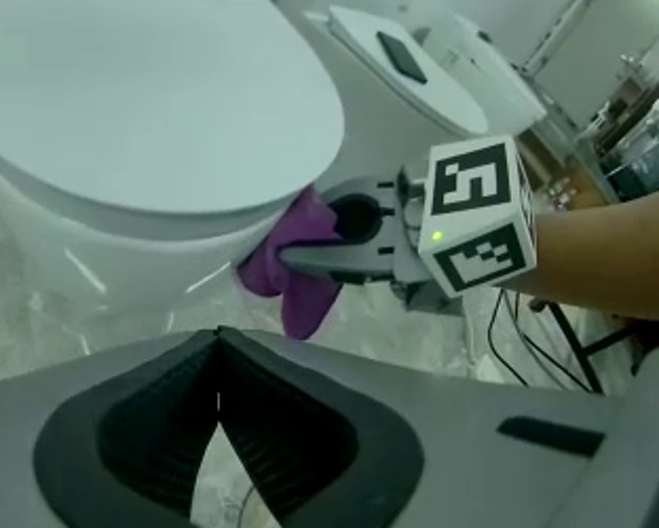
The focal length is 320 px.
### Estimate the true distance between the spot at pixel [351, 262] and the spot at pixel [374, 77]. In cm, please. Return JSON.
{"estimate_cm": 51.8}

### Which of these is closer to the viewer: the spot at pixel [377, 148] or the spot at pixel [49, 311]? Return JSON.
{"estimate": "spot at pixel [49, 311]"}

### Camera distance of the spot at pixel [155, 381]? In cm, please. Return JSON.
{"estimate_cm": 7.3}

